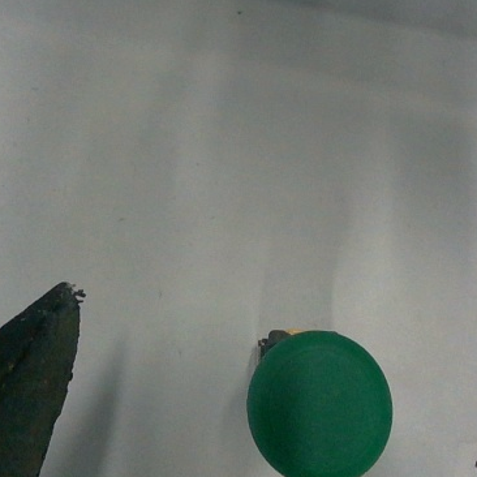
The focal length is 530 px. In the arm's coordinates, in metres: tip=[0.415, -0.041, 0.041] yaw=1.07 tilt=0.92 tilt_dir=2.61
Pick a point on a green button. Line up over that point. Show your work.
Green button: at (319, 407)
Spot straight below the gripper: (274, 336)
Error right in the image ≈ 0.012 m
Error up in the image ≈ -0.017 m
Image right, in the arm's axes = (cos(yaw), sin(yaw)) = (cos(1.07), sin(1.07)) = (0.480, 0.877)
Image up, in the arm's axes = (-sin(yaw), cos(yaw)) = (-0.877, 0.480)
Move = error right · image right + error up · image up = 0.012 · (0.480, 0.877) + (-0.017) · (-0.877, 0.480) = (0.021, 0.002) m
Target = tip + move = (0.415, -0.041) + (0.021, 0.002) = (0.436, -0.039) m
Distance to move = √(0.021² + 0.002²) = 0.021 m
Lined up to begin with (within 0.02 m)? 0.021 ≥ 0.02, so no
